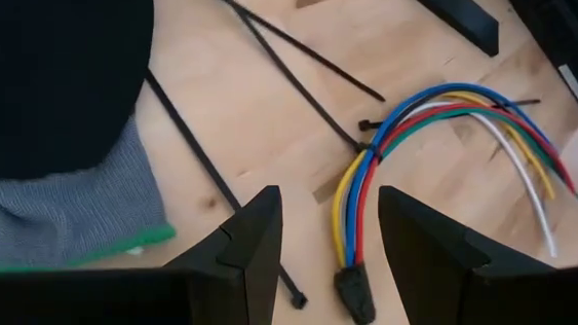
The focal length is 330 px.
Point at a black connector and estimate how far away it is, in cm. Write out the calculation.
Position in the image: (352, 282)
Opposite edges: (341, 300), (371, 292)
Size in pixels = sqrt((371 - 341)^2 + (300 - 292)^2) = 31 px
Actual size ≈ 2.0 cm
Distance from the camera = focal length * actual size / size in pixels = 330 * 2.0 / 31 = 21.3 cm
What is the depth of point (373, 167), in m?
0.242
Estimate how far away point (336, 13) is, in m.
0.278
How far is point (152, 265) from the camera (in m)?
0.167
